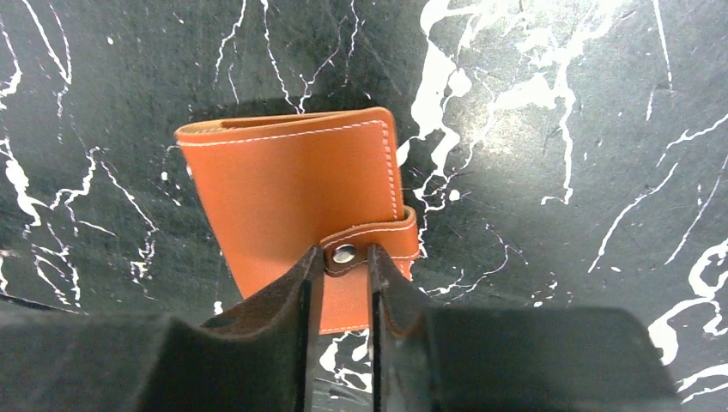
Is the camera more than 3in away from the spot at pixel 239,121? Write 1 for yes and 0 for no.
1

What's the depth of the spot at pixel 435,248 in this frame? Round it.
6in

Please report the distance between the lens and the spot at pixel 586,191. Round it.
6in

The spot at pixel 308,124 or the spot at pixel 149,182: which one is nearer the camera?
the spot at pixel 308,124

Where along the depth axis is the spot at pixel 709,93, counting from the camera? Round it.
5in

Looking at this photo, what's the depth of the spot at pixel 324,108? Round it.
5in

